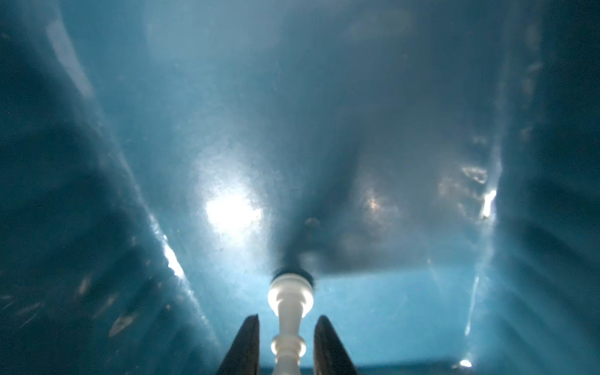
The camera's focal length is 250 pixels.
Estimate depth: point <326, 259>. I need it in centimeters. 10.4 centimeters.
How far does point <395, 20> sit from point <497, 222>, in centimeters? 7.5 centimeters.
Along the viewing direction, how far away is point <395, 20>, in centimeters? 6.9 centimeters.
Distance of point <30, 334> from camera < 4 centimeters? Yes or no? No.
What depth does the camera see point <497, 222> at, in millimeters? 93 millimeters.
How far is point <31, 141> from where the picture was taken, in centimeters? 6.6 centimeters.
